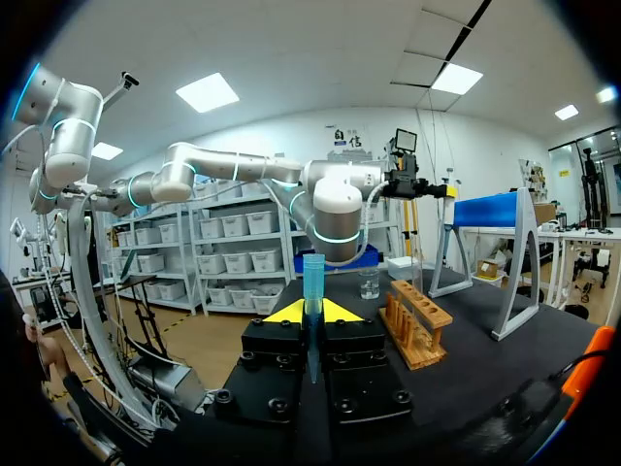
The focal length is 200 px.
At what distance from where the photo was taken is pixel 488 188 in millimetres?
2416

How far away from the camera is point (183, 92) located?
61.92 inches

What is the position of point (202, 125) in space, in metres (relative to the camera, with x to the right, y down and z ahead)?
(-1.689, -1.515, 2.468)

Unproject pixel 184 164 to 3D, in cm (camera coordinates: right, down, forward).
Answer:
(-40.6, -19.4, 52.6)

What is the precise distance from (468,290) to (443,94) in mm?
2914

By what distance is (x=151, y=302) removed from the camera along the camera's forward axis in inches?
88.45

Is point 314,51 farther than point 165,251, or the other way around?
point 165,251

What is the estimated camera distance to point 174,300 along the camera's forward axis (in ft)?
7.44

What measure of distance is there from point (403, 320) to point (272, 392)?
13.10 inches

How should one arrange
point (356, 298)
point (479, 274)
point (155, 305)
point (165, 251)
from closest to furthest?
point (356, 298) < point (479, 274) < point (155, 305) < point (165, 251)

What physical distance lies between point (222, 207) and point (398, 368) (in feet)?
8.55

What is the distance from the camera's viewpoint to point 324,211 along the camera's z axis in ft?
1.27

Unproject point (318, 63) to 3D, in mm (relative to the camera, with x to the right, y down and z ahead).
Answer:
(41, -1697, 1635)

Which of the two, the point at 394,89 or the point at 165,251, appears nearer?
the point at 394,89

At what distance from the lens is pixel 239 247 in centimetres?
260.7

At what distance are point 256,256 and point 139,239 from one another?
79.79 inches

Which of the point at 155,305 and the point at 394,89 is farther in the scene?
the point at 155,305

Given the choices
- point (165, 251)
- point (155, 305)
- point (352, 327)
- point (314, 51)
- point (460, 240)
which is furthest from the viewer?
point (165, 251)

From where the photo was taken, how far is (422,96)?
2151 mm

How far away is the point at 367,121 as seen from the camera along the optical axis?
2.54 meters

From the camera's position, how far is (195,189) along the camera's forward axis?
7.077 feet

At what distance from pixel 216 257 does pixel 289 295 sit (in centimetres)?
175.5

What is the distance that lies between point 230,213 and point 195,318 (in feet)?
4.80
